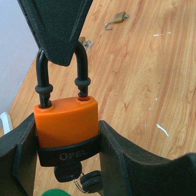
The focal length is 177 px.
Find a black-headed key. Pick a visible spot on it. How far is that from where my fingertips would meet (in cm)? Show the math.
Where the fingertips would meet: pixel (72, 121), depth ≈ 14.9 cm
Black-headed key: pixel (68, 172), depth ≈ 12.1 cm
Ahead = object depth − fingertip depth = 12.1 − 14.9 = -2.8 cm
Right of the fingertips ≈ -0.3 cm
Down from the fingertips ≈ 3.1 cm
Straight-line distance = √(ahead² + right² + down²) = √((-2.8)² + (-0.3)² + 3.1²) = 4.2 cm
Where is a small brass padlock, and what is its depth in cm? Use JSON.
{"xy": [117, 18], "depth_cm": 57.7}
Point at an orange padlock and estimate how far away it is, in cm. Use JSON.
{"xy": [66, 122], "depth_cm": 11.3}
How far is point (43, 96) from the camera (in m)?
0.108
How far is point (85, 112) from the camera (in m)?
0.116
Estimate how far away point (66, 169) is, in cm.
12.0
